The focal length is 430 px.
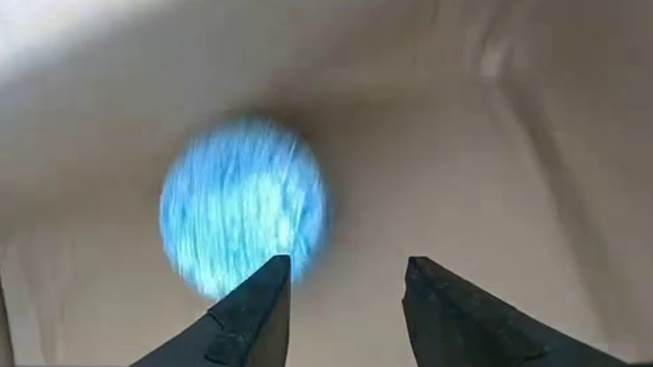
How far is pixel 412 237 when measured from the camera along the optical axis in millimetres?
177

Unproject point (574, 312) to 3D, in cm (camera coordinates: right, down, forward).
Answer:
(9.5, 4.9, 16.6)

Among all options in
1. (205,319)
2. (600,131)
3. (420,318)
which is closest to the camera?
(205,319)

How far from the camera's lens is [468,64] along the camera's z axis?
18.4 cm

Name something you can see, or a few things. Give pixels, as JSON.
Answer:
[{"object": "blue ball", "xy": [243, 228]}]

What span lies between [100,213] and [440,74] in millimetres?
168

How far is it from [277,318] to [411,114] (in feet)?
0.42

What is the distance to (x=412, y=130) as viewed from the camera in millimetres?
183

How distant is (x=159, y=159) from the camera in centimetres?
19.5

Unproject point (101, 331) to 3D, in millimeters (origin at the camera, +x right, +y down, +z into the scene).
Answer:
(-104, 68, 191)

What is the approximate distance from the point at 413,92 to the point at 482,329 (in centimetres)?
13.4

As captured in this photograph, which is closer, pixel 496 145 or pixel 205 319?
pixel 205 319

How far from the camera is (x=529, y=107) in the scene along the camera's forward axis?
0.17 metres

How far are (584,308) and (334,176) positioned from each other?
4.33 inches

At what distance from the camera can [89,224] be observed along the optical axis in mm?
200

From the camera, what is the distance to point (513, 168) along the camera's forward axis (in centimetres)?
17.5

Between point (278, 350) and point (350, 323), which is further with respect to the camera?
point (350, 323)

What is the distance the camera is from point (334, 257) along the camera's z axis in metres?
0.18
